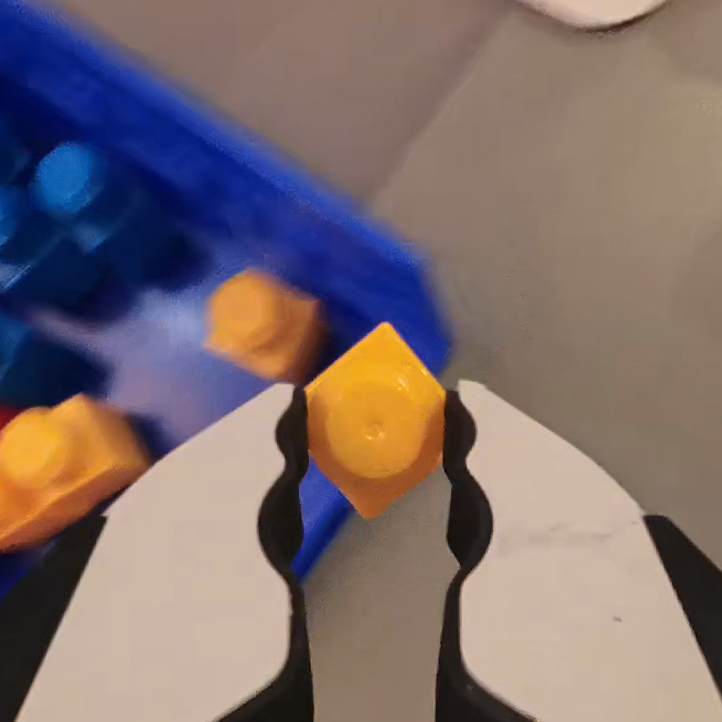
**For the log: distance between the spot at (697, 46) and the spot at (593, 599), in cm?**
29.0 centimeters

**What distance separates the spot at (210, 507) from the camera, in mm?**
93 millimeters

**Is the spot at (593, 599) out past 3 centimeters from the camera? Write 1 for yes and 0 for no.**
1

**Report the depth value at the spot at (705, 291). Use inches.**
10.9 inches

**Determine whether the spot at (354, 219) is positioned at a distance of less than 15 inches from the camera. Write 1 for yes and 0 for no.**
1

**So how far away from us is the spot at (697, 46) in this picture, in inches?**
11.6 inches

